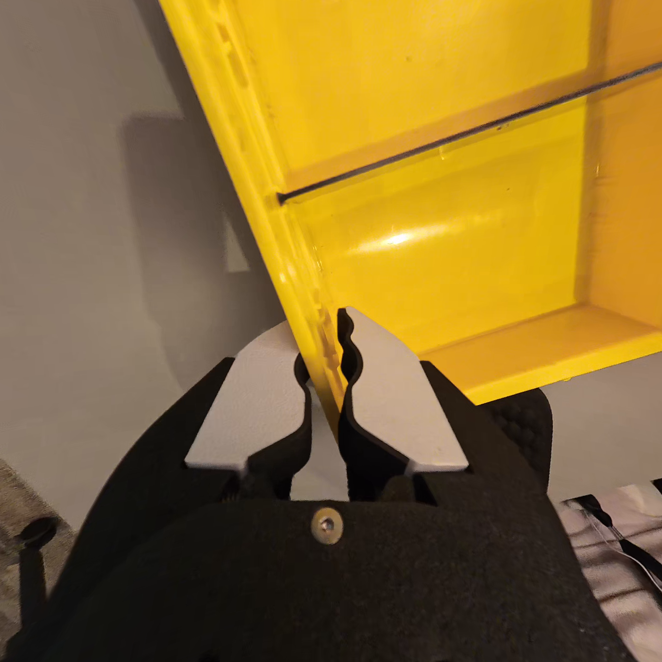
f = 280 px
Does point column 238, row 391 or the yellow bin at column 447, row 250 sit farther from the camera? The yellow bin at column 447, row 250
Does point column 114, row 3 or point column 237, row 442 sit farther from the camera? Point column 114, row 3
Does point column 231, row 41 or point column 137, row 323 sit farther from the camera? Point column 137, row 323
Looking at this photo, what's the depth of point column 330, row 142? 15.6 centimeters
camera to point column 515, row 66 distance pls 15.1 centimeters
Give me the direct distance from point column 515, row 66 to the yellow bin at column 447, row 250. 9.9 centimeters
